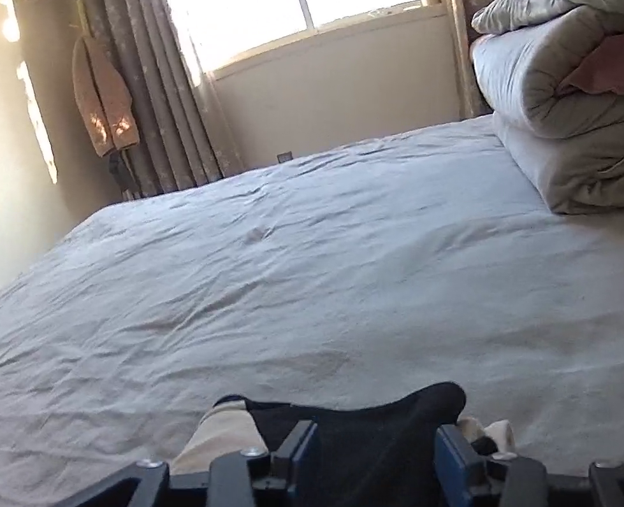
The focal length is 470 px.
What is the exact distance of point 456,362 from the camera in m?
0.325

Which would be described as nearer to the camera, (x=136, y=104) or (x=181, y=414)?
(x=181, y=414)

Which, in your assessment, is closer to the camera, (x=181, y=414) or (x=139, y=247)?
(x=181, y=414)

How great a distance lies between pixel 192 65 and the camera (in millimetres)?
2333

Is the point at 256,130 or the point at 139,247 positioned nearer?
the point at 139,247

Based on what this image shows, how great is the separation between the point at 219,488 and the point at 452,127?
4.201 feet

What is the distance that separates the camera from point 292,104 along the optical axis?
2422 millimetres

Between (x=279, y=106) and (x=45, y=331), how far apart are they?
1.960 meters

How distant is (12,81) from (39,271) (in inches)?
57.09

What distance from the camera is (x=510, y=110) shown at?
1.972 feet

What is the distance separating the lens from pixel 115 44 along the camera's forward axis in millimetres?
2368

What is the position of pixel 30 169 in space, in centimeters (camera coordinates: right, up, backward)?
(-146.7, 47.7, -213.0)

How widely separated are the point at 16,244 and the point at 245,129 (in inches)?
52.69

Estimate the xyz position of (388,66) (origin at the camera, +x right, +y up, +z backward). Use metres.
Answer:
(0.353, 0.944, -2.224)

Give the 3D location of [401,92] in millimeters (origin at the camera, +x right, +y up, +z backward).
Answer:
(427, 821, -2260)

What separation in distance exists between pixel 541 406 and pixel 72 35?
3.074 metres

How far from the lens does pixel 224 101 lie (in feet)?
8.168

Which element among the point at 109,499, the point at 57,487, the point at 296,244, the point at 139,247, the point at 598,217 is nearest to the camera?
the point at 109,499

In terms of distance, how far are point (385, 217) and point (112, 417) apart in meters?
0.460

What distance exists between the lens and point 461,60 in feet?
6.475

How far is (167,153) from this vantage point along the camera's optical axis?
2.541 meters

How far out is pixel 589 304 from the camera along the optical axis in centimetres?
32.8

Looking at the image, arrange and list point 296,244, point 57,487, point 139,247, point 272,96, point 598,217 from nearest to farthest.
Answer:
1. point 57,487
2. point 598,217
3. point 296,244
4. point 139,247
5. point 272,96
